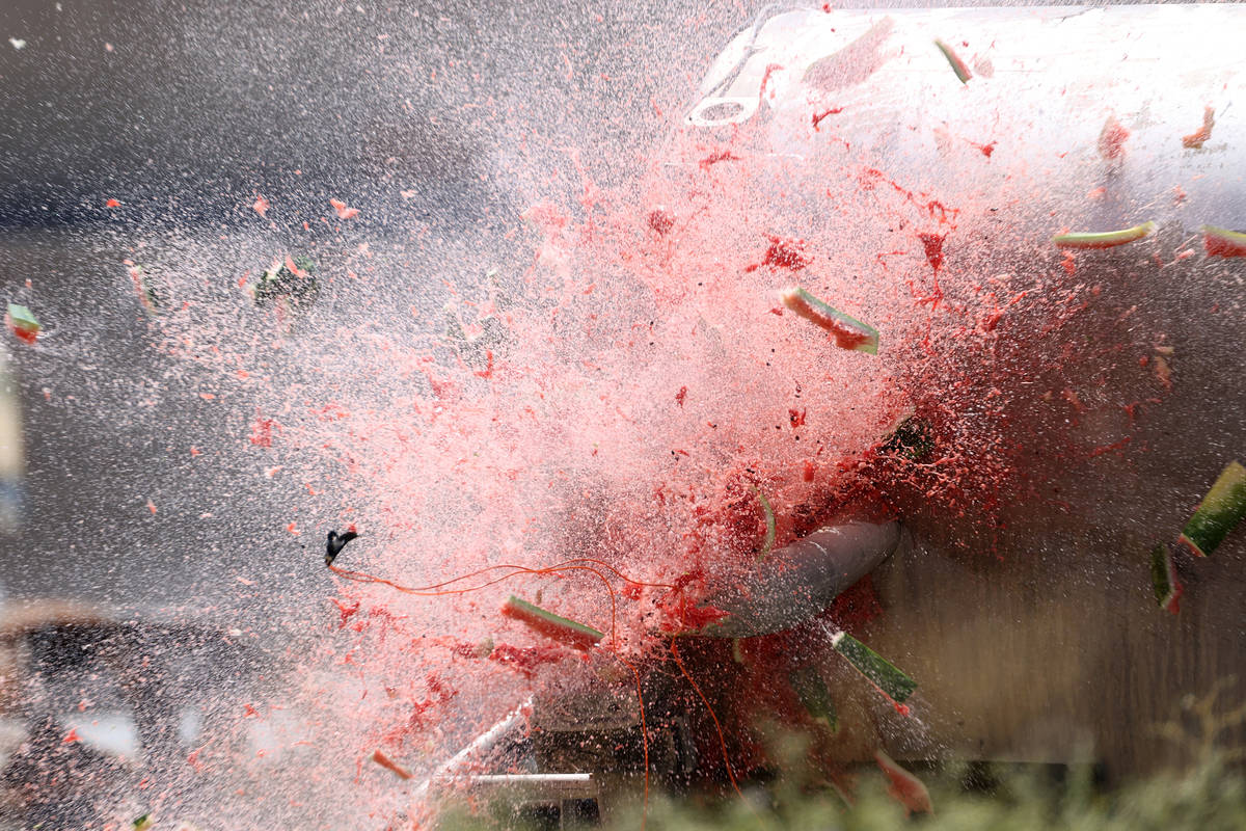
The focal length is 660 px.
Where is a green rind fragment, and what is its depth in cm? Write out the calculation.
Location: (1105, 237)
Edge pixels: (1053, 242), (1154, 231)
Span in pixels = sqrt((1154 - 1053)^2 + (242 - 231)^2) = 102 px
True span ≈ 9.5 cm
Distance = focal length * true span / span in pixels = 660 * 9.5 / 102 = 61.5 cm
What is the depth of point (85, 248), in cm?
67.8
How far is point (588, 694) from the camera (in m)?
0.651
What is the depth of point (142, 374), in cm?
67.7
